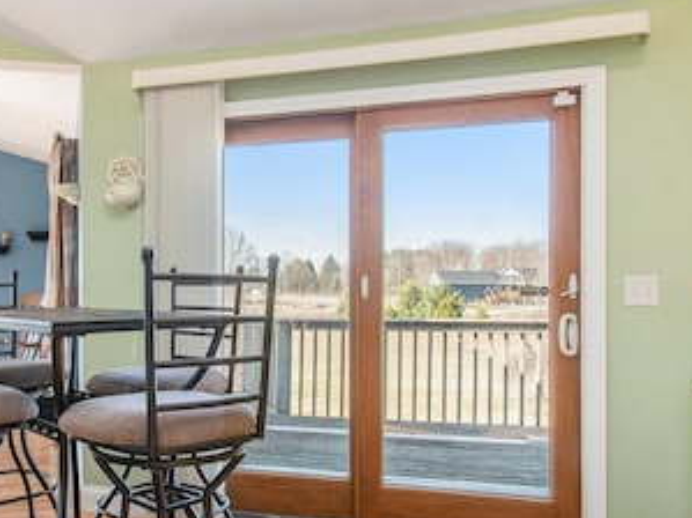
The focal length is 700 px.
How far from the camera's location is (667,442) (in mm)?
3011

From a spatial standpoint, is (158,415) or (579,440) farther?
(579,440)

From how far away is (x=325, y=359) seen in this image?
130 inches

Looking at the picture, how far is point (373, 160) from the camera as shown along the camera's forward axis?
10.4ft

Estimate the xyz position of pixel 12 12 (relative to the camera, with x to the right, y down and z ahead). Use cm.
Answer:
(-155, -115, 299)

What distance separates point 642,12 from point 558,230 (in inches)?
34.2

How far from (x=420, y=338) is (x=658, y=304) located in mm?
910

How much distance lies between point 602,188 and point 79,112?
2.41 m

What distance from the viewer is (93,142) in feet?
10.8

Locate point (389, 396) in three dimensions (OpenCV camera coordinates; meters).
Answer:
(0.17, 0.61, 3.20)

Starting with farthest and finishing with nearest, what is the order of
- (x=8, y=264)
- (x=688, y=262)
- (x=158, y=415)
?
1. (x=8, y=264)
2. (x=688, y=262)
3. (x=158, y=415)

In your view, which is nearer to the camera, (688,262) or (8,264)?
(688,262)

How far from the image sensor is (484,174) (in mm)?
3161

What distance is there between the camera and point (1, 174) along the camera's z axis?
250 inches

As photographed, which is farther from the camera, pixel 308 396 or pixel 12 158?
pixel 12 158

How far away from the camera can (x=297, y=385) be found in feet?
10.8

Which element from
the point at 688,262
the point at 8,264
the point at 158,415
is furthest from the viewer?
the point at 8,264

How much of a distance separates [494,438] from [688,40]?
1753 millimetres

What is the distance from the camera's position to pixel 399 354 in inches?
126

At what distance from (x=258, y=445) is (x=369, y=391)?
0.60 meters

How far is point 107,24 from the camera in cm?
307

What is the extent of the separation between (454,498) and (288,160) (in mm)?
1650

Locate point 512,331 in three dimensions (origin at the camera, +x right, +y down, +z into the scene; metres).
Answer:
(0.67, 0.30, 3.16)
